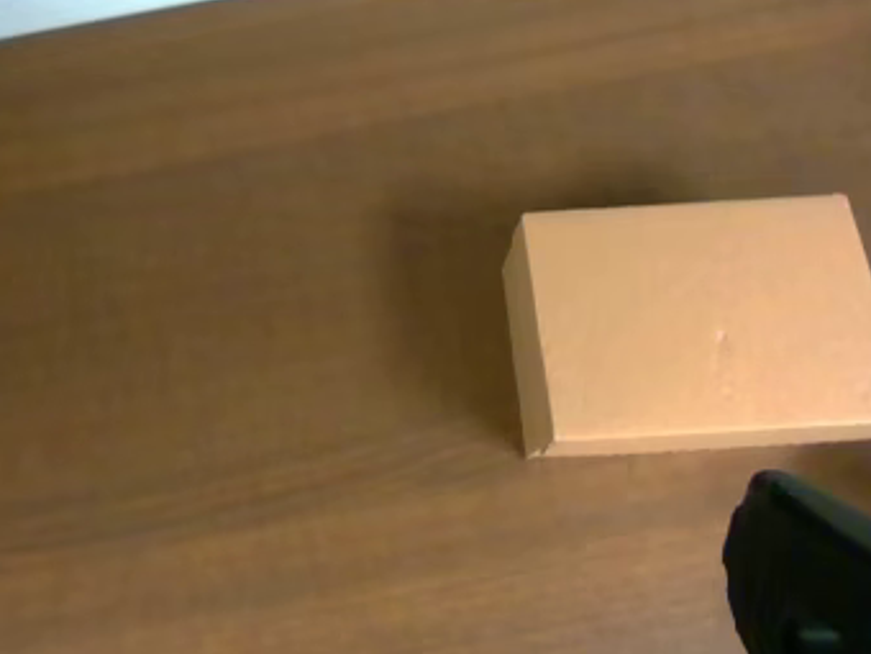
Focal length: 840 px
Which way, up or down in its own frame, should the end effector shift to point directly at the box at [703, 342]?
down
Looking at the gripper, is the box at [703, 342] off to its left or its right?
right
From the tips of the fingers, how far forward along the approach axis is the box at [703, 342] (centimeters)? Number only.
32.0
